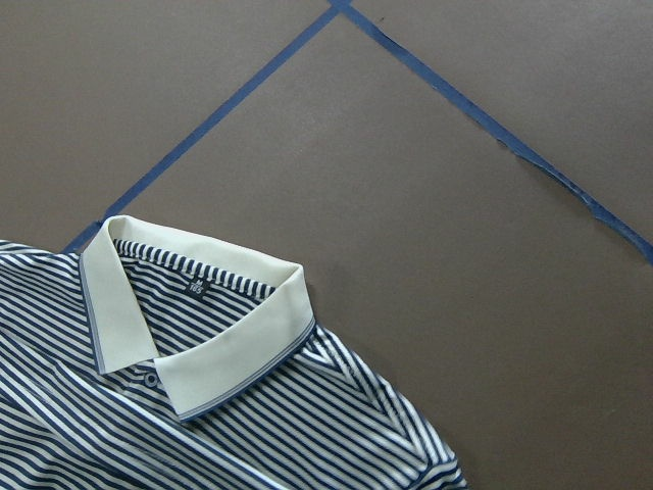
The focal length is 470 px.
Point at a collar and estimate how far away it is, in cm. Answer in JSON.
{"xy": [200, 377], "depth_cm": 30.2}
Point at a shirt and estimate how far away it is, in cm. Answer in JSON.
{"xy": [168, 361], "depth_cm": 30.6}
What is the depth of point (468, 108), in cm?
34.2
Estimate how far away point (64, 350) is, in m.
0.33
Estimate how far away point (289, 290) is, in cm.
31.2
